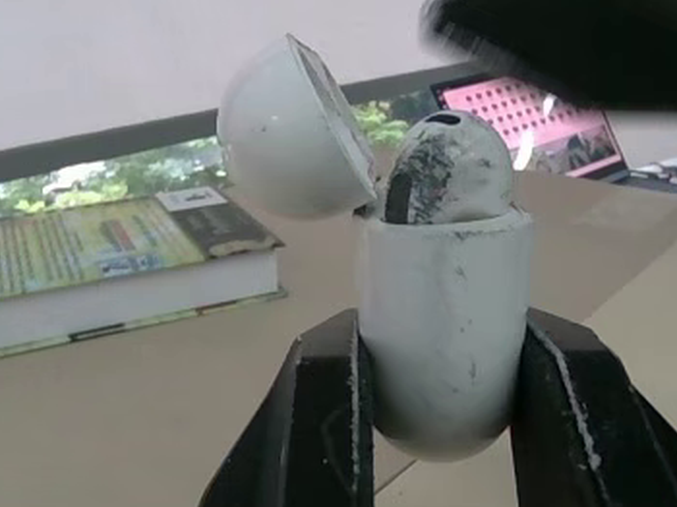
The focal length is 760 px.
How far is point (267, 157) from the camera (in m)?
0.08
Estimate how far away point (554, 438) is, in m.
0.07
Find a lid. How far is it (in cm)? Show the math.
Position in the image: (294, 128)
Opposite edges: (250, 63), (326, 215)
Size in the image = sqrt((326 - 250)^2 + (215 - 63)^2) = 170 px
True size ≈ 1.9 cm
Depth = focal length * true size / size in the image = 760 * 1.9 / 170 = 8.5 cm
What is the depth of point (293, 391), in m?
0.07
